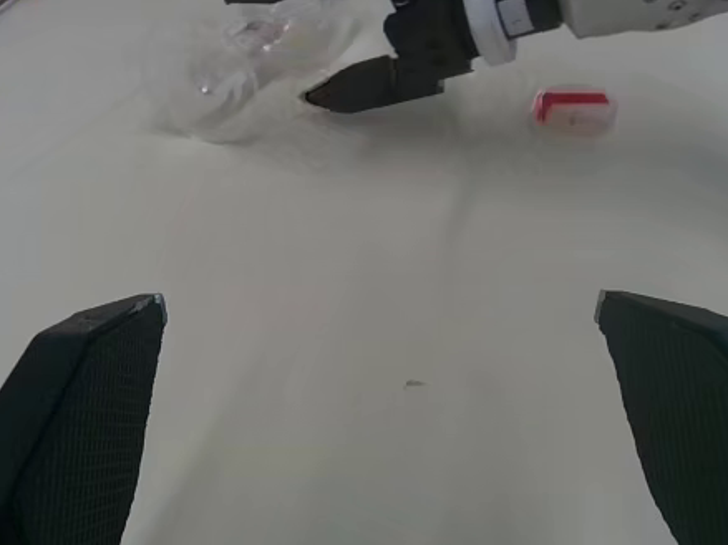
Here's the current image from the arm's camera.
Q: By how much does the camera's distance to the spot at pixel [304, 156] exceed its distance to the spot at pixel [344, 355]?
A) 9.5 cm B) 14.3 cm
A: A) 9.5 cm
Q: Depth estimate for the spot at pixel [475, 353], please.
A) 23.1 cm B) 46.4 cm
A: A) 23.1 cm
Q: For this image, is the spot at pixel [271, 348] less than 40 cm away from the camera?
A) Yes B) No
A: A) Yes
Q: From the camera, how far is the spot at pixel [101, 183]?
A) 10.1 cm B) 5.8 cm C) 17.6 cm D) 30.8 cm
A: D) 30.8 cm
